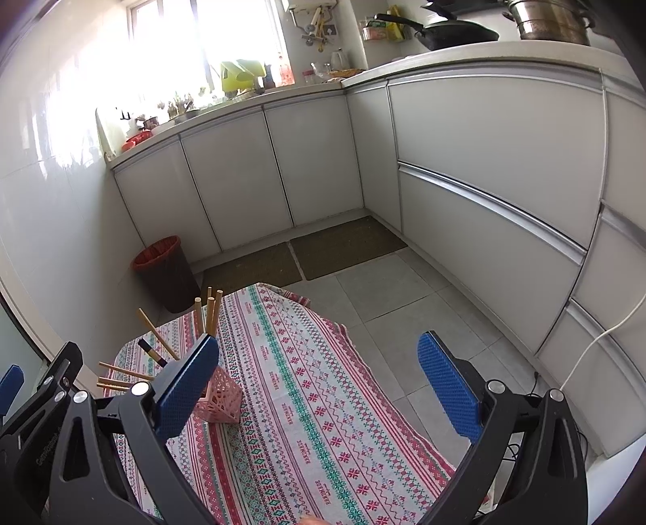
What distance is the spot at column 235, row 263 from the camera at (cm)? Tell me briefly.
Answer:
Roughly 129 cm.
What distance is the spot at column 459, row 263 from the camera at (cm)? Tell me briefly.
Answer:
Roughly 71 cm.
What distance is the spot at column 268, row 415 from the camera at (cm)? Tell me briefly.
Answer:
Roughly 35 cm.
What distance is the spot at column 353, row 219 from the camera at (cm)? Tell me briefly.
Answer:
Roughly 139 cm.
